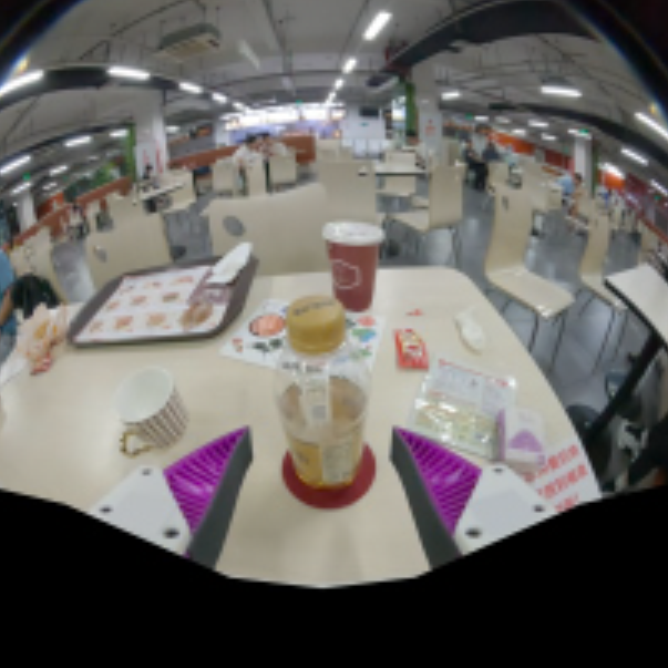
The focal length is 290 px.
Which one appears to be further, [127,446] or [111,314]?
[111,314]

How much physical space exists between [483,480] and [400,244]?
2.67 meters

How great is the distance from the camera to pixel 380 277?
0.55 meters

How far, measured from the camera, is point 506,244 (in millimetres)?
1100

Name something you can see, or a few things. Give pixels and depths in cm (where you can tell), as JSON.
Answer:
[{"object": "red paper cup", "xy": [353, 267], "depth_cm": 40.3}, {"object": "clear plastic container", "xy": [460, 403]}, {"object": "tray", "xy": [157, 300], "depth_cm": 50.8}, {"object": "white table", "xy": [84, 453]}, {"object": "clear bottle", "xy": [324, 403]}]

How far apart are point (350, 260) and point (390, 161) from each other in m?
2.66

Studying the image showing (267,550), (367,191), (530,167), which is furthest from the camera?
(530,167)

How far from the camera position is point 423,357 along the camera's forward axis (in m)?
0.37

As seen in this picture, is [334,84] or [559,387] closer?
[559,387]

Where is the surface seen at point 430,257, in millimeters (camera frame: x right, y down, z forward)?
(833, -651, 2344)

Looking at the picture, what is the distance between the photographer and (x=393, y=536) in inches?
7.83

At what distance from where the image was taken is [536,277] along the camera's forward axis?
44.71 inches

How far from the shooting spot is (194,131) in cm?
520.5

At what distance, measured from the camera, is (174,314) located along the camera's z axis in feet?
1.53

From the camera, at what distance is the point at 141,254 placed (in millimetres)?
711

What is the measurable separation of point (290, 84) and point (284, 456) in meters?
7.68

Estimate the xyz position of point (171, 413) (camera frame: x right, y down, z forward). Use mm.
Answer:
(-166, 84, 257)

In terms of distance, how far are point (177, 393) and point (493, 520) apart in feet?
1.00
